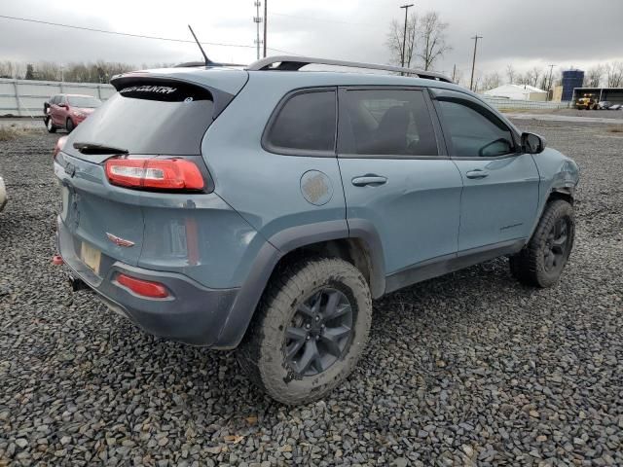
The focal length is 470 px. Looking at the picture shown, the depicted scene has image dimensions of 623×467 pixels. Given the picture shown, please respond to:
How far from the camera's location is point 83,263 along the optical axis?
251 cm

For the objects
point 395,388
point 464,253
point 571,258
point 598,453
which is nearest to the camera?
point 598,453

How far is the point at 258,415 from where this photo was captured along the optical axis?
95.6 inches

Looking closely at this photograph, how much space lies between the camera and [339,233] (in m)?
2.40

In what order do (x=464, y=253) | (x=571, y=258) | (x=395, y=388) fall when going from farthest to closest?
(x=571, y=258), (x=464, y=253), (x=395, y=388)

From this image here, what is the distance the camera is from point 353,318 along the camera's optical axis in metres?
2.63

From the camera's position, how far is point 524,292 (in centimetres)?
405

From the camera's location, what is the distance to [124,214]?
213cm

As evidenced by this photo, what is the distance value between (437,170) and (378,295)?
86cm

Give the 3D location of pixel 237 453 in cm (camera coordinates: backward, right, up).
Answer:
(-217, -34, -101)

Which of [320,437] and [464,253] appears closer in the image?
[320,437]

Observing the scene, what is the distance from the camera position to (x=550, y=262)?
162 inches

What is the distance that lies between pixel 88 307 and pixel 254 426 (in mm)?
1879

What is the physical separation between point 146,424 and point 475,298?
2716 mm

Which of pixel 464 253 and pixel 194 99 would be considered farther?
pixel 464 253

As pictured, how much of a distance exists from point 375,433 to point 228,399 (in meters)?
0.80

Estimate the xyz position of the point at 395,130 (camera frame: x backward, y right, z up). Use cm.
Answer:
(-286, 51, 62)

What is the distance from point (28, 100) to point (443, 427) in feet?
116

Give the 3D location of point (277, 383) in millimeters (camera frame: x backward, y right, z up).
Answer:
(-2342, -166, -745)

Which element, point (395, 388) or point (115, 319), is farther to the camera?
point (115, 319)

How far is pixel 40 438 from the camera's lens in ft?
7.23

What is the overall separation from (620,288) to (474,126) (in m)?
2.14

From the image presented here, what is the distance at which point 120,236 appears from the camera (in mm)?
2168
